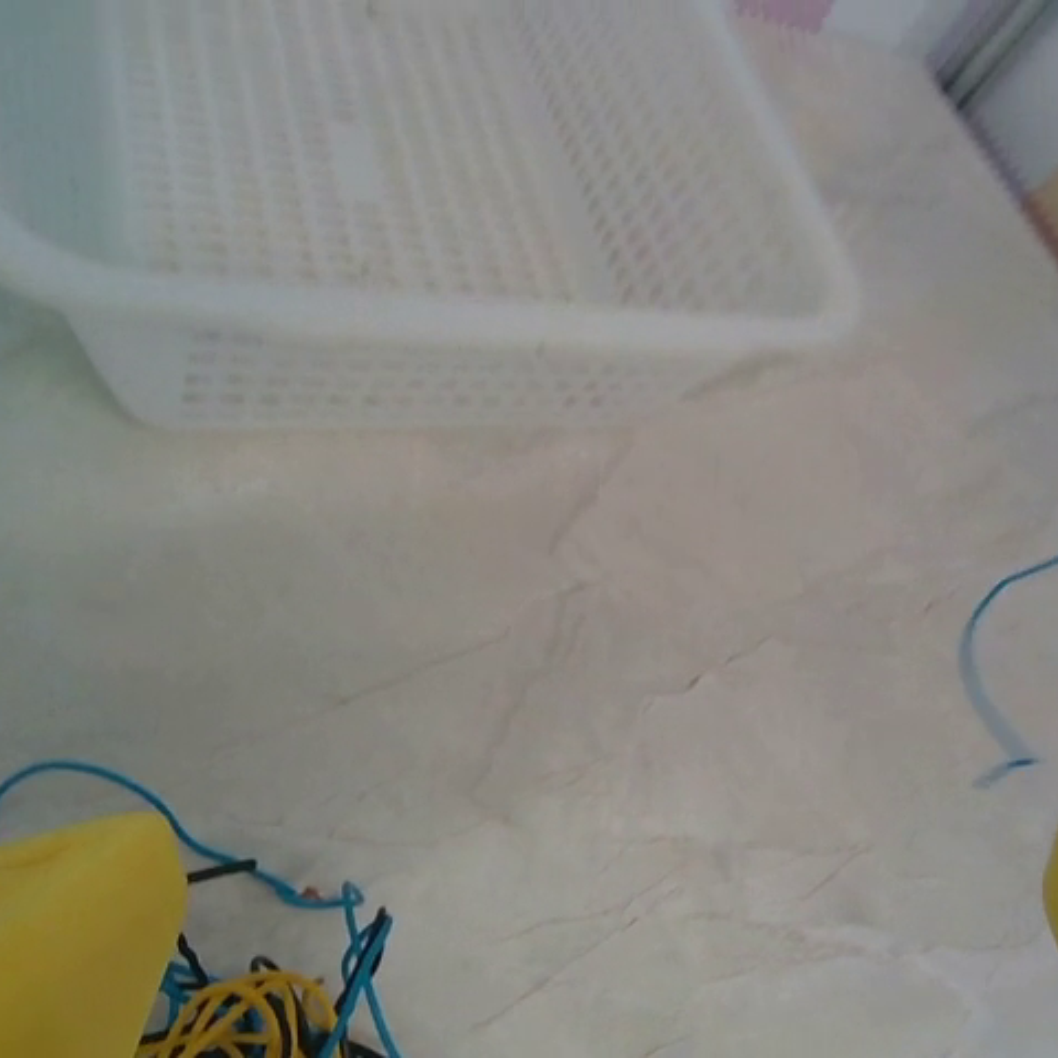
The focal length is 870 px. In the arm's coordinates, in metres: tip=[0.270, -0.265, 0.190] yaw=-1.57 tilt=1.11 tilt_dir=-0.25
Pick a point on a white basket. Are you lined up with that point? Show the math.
White basket: pixel (294, 210)
Where the gripper would land, going straight down: (332, 1002)
Offset right in the picture: about -0.061 m
Offset up in the picture: about 0.271 m
Picture right, in the arm's axes = (cos(yaw), sin(yaw)) = (cos(-1.57), sin(-1.57)) = (0.001, -1.000)
Picture up, in the arm's axes = (-sin(yaw), cos(yaw)) = (1.000, 0.001)
Move = offset right * picture right + offset up * picture up = -0.061 * (0.001, -1.000) + 0.271 * (1.000, 0.001) = (0.271, 0.061) m
Goal = tip + move = (0.270, -0.265) + (0.271, 0.061) = (0.541, -0.204) m
Distance to move = sqrt(0.271^2 + 0.061^2) = 0.278 m
Lined up (within 0.02 m)? 0.278 >= 0.02, so no
